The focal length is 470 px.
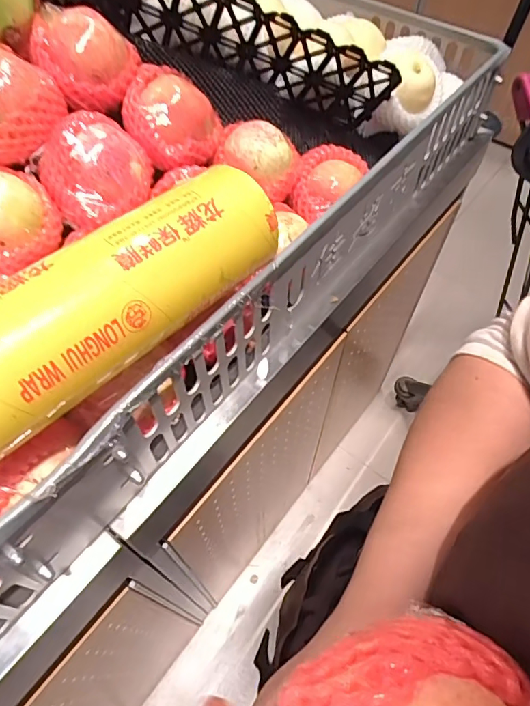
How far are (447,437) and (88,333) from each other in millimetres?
229

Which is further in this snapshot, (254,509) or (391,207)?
(254,509)

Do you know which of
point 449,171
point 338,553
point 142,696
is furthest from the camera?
point 142,696

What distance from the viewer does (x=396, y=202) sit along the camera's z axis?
60.4 centimetres

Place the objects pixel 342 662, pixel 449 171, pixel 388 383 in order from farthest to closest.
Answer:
pixel 388 383 > pixel 449 171 > pixel 342 662

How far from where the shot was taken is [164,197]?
1.159 feet

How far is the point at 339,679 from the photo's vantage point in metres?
0.154

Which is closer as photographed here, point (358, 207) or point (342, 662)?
point (342, 662)

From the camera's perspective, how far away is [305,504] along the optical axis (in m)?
1.301

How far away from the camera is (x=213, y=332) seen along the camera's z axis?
15.11 inches

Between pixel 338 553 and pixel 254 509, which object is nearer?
pixel 338 553

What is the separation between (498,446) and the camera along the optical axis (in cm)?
25.9

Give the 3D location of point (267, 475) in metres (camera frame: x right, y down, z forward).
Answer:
(0.007, 0.340, 1.300)

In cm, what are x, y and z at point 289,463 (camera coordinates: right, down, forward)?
(6.9, 31.2, 132.6)

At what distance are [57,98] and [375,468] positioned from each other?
121.2 centimetres

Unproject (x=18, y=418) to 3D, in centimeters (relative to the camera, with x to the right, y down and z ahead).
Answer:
(-15.0, 4.0, 28.5)

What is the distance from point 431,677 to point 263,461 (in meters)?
1.169

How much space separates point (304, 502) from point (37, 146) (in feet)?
3.659

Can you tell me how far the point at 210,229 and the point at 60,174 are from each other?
6.69 inches

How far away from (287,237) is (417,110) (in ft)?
0.920

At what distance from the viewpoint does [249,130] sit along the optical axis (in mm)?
487

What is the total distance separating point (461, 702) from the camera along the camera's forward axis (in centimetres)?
14.7

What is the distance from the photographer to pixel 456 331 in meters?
1.666
